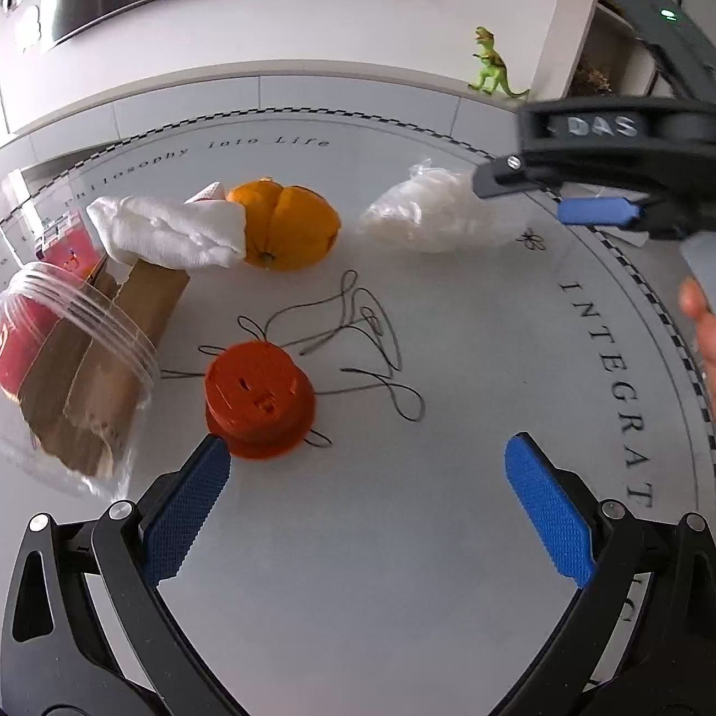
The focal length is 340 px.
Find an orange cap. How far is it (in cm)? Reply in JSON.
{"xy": [258, 400], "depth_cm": 11.1}
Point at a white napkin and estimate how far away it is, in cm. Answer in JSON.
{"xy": [169, 232], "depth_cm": 11.2}
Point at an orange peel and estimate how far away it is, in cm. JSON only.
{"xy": [285, 226], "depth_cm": 15.3}
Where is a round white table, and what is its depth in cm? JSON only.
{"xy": [423, 551], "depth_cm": 11.8}
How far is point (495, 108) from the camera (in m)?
0.852
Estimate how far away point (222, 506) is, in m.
0.117
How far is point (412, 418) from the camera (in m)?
0.151
